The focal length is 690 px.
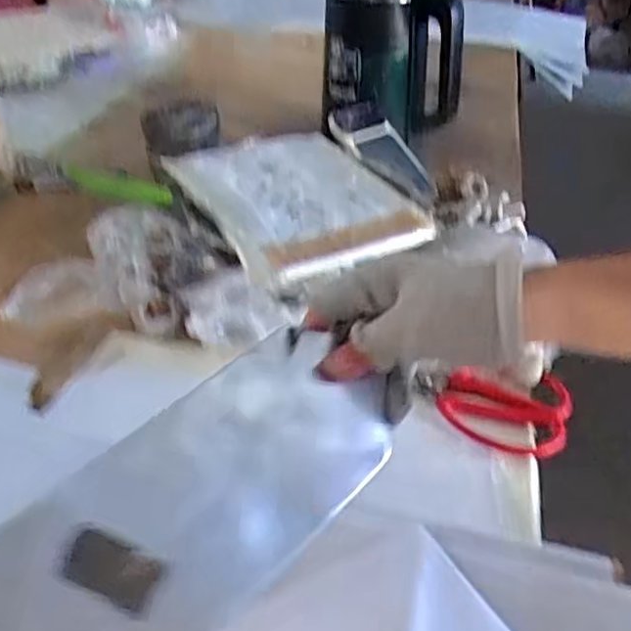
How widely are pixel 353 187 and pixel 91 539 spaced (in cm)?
42.9

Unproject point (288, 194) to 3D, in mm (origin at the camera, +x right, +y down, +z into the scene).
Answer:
(-26, -114, 645)

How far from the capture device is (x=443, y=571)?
1.324 feet

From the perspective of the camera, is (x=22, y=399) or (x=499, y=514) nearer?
(x=499, y=514)

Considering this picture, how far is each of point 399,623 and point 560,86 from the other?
201.7 centimetres

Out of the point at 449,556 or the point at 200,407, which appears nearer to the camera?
the point at 200,407

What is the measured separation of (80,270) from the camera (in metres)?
0.616

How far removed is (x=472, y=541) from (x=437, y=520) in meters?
0.025

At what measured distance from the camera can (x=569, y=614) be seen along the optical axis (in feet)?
1.263

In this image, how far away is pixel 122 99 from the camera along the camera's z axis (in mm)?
1078

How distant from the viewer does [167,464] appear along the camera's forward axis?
0.328m

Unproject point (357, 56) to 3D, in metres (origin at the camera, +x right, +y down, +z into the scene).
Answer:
(0.047, -0.288, 0.760)

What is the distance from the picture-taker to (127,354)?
22.55 inches

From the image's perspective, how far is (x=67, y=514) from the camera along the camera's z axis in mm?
296

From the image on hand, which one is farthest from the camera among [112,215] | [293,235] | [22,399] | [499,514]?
[112,215]

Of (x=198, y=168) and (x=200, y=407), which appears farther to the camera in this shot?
(x=198, y=168)

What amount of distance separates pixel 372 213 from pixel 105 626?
41.7 cm

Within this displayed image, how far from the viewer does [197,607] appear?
317 mm

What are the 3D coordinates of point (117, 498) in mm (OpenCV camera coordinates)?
(-89, 83, 310)

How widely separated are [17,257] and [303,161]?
300 mm

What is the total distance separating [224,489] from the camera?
13.52 inches

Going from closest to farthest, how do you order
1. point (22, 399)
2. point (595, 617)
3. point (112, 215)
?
point (595, 617)
point (22, 399)
point (112, 215)

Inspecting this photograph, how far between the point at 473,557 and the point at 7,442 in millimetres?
316
